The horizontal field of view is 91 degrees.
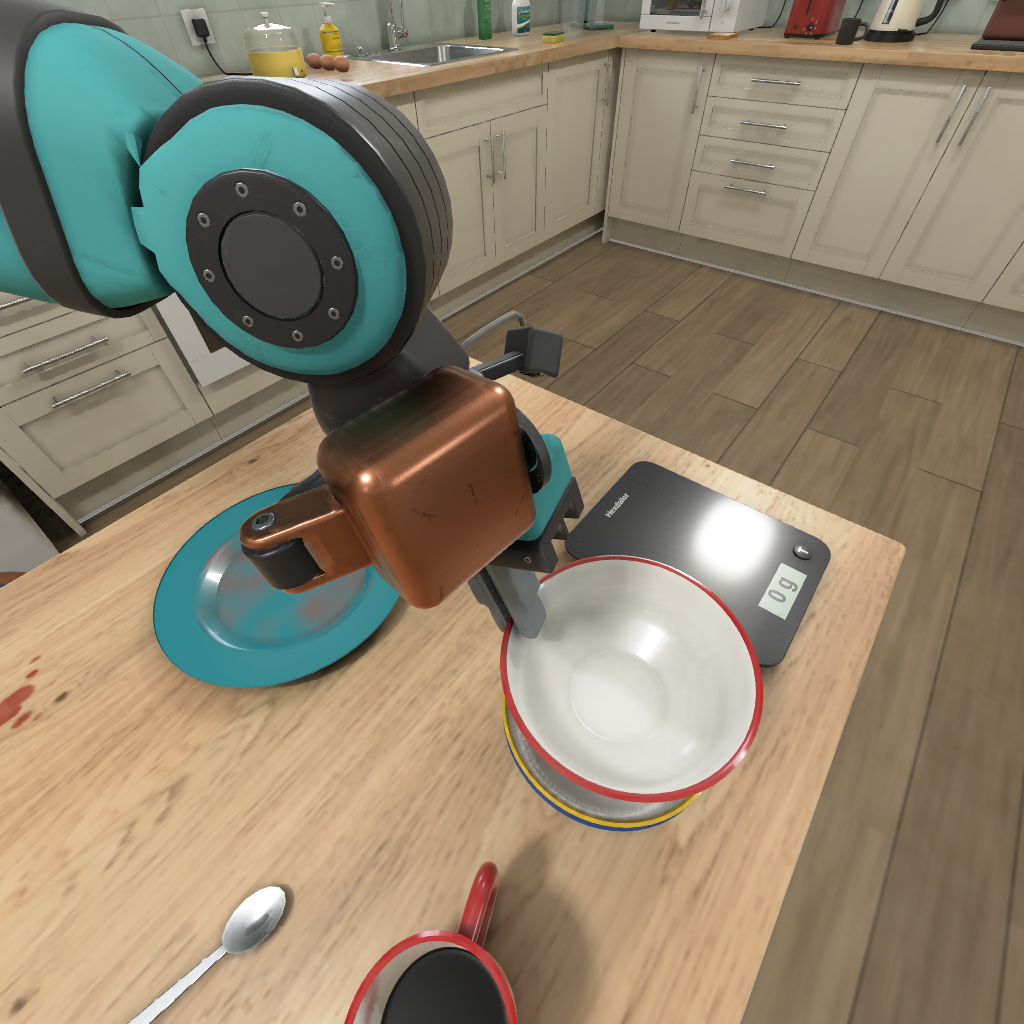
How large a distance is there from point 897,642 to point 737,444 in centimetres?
78.0

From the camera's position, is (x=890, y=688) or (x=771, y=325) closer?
(x=890, y=688)

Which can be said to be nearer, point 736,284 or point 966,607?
point 966,607

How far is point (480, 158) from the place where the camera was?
2.066 metres

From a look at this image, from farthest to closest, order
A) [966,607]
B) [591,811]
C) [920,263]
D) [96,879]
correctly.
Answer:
[920,263] > [966,607] > [96,879] > [591,811]

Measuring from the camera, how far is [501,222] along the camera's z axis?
7.649ft

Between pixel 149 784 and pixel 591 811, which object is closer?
pixel 591 811

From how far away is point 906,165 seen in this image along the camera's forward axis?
2004mm

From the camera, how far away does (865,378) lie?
2.010m

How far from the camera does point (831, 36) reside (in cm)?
212.5

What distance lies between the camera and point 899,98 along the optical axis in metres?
1.909

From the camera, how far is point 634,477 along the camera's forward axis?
56.4cm

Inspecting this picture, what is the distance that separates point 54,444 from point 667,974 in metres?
1.795

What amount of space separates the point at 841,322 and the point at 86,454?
2.986 meters

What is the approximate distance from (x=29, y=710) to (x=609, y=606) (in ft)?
1.603

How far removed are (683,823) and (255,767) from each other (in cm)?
32.3

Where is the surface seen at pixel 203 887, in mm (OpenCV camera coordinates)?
(-208, 253, 336)

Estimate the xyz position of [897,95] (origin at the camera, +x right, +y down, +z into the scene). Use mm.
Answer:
(1476, -1595, 1907)

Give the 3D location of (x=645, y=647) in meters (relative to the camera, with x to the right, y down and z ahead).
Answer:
(0.093, 0.094, 0.345)

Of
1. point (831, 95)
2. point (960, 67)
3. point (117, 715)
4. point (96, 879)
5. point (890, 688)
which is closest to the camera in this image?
point (96, 879)

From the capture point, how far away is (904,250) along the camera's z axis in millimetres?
2155

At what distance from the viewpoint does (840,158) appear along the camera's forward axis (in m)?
2.109

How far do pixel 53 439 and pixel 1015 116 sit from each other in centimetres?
329.4
